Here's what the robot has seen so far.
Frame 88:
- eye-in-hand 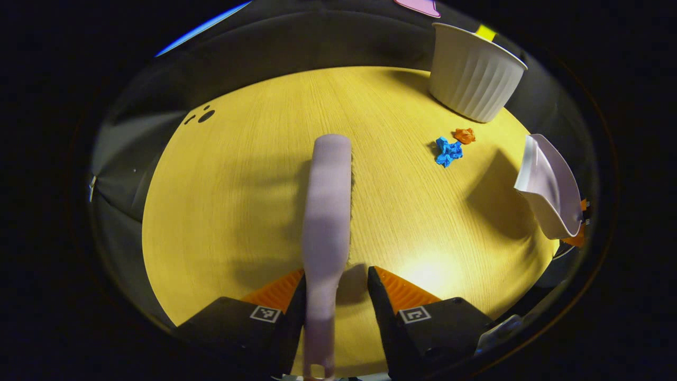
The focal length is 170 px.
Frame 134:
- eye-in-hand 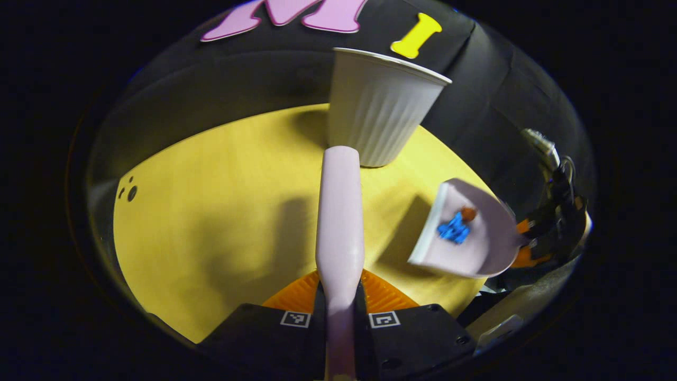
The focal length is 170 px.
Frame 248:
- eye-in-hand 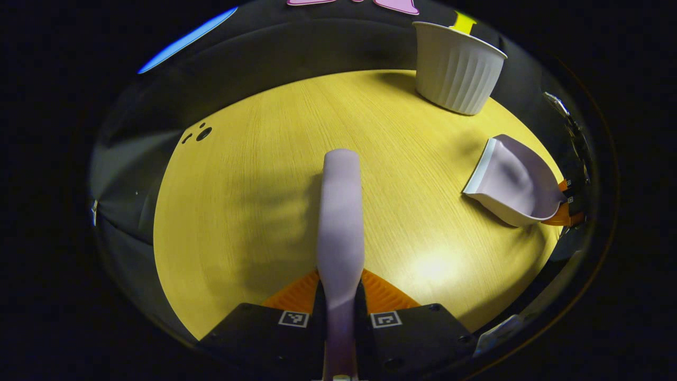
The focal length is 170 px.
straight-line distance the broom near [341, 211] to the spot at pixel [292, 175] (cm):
11
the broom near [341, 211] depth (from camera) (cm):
12
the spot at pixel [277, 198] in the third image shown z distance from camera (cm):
20
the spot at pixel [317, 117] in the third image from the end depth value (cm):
23
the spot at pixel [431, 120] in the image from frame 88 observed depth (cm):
23
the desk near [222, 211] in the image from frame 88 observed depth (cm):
17
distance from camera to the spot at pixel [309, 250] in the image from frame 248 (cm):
17
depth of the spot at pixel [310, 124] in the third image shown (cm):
25
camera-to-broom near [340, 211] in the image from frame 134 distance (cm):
12
